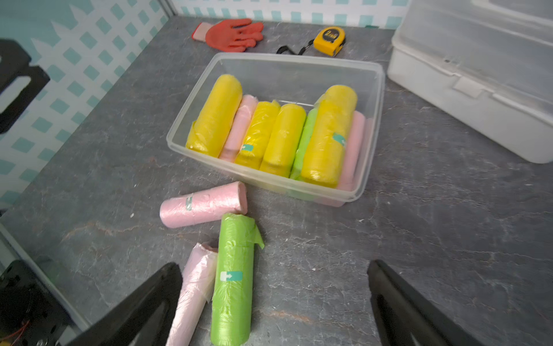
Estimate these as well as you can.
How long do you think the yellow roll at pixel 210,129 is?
14.1 cm
